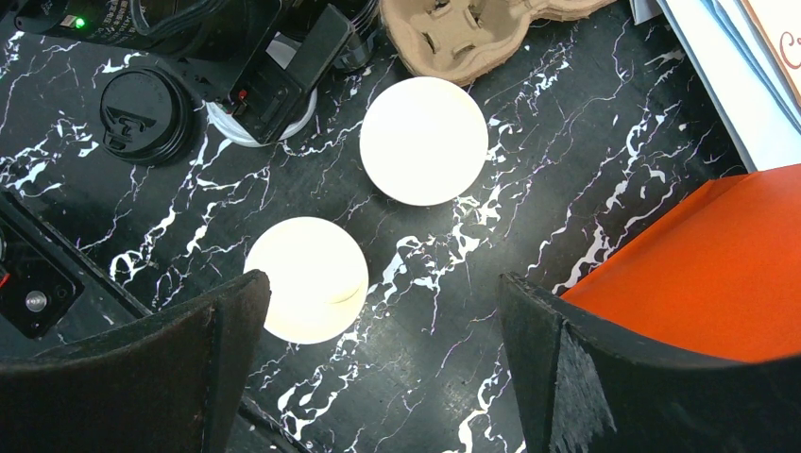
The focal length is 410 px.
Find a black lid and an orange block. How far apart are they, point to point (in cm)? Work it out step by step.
Black lid: at (142, 113), depth ~ 36.4 cm
Orange block: at (699, 264), depth ~ 25.0 cm
Offset across the image ~ 43.5 cm
Depth offset = 36.4 - 25.0 = 11.4 cm
Straight-line distance = sqrt(offset across the image**2 + depth offset**2) = sqrt(43.5**2 + 11.4**2) = 45.0 cm
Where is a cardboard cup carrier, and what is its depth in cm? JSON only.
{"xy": [463, 33], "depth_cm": 35.6}
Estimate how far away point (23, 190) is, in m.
0.392
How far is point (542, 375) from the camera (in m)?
0.103
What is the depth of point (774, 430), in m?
0.045
